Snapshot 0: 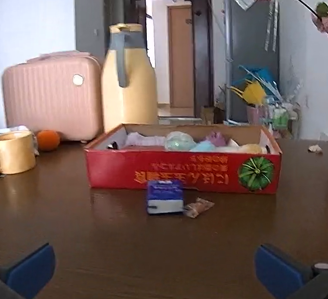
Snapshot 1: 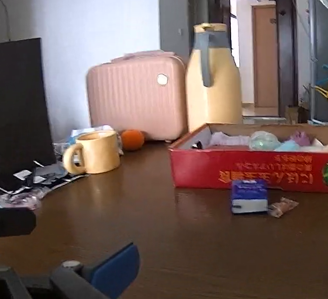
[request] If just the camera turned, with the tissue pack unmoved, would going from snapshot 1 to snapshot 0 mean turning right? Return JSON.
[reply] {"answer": "yes"}
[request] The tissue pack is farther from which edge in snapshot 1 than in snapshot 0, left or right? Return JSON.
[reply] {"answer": "left"}
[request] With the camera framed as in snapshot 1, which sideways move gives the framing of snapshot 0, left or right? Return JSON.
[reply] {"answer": "right"}
